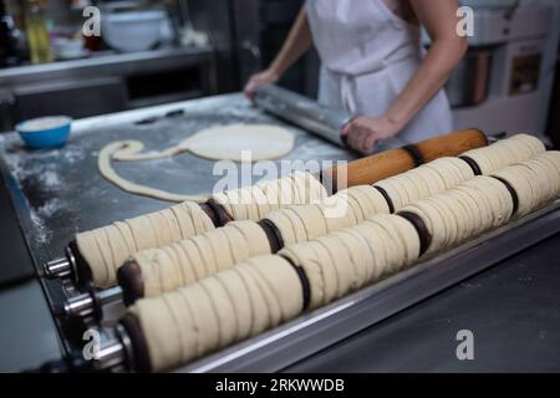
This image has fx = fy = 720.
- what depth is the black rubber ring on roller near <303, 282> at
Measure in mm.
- The distance between the lens and the black rubber ring on roller near <303, 282> is 782 mm.
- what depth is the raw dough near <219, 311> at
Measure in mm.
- The distance between the lens and the raw dough near <219, 311> is 747 mm.
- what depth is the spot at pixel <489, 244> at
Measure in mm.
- The distance between the lens and the spot at pixel <489, 244> is 872 mm.
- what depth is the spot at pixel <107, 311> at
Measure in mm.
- The distance between the lens and the spot at pixel <107, 311> is 799 mm.
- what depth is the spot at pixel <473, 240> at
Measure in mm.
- The distance between the lens and the spot at pixel <473, 240> is 877 mm.
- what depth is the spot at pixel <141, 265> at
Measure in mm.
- The distance between the lens and the spot at pixel <141, 265> is 779 mm.
